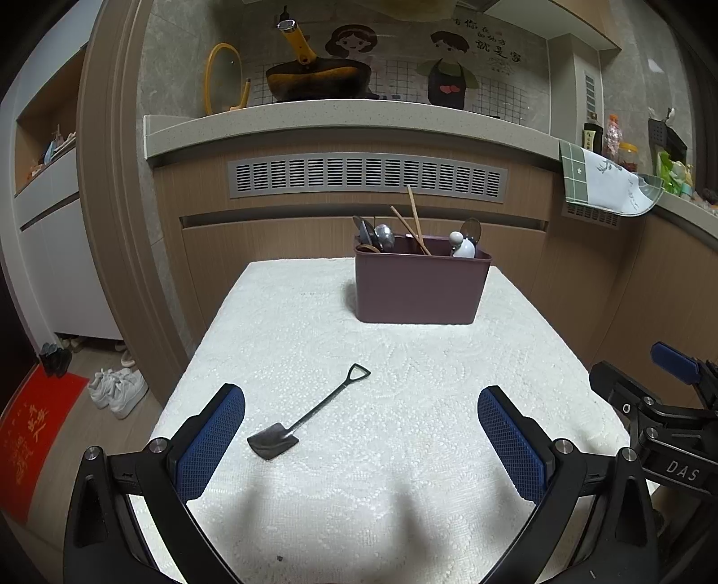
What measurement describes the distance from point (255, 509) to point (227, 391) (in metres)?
0.149

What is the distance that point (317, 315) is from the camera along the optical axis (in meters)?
0.406

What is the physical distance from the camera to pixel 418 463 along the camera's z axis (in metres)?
0.209

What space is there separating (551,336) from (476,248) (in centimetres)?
18.8

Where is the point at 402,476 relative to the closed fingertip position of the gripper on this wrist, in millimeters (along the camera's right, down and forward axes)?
(35, 110, 67)

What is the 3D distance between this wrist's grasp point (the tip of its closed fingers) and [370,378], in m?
0.178

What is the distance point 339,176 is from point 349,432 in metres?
0.454

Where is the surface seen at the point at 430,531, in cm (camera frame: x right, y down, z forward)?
(5.3, 17.4, 15.2)

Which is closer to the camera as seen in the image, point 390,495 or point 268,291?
point 390,495

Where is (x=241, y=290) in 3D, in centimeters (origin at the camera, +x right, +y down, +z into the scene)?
(-21.2, -2.3, 46.1)

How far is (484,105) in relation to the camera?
0.848 m

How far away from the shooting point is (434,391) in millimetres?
283

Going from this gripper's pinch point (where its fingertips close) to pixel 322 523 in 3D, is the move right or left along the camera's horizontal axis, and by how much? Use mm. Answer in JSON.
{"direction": "left", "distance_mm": 29}

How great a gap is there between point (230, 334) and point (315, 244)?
11.35 inches

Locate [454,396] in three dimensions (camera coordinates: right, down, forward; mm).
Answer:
(102, 101, 275)

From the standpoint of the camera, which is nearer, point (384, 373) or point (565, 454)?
point (565, 454)

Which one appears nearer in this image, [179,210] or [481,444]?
[481,444]

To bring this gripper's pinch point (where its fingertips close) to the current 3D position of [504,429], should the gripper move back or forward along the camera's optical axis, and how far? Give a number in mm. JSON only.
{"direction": "back", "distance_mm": 50}

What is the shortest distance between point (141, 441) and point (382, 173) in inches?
42.23

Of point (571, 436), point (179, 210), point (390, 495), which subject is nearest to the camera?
point (390, 495)

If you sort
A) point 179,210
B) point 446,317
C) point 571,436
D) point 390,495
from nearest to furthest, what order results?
1. point 390,495
2. point 571,436
3. point 446,317
4. point 179,210

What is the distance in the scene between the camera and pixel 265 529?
0.488 feet

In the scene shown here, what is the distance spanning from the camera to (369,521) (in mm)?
162

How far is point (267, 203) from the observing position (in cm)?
51.8

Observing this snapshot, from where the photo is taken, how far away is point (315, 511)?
168mm

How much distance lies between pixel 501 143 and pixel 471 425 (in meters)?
0.526

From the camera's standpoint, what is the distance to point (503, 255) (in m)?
0.598
